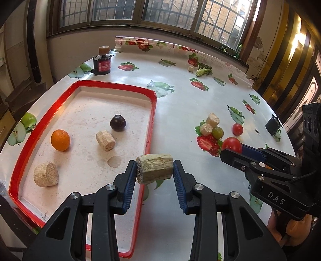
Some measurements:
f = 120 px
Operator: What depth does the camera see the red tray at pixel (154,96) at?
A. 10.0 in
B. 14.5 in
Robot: A
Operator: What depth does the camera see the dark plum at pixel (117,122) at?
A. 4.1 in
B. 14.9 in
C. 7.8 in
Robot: C
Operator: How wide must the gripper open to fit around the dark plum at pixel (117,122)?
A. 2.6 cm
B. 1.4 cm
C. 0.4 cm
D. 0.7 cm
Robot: A
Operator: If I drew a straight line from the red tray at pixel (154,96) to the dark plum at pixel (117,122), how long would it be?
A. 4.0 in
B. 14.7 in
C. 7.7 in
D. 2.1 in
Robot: A
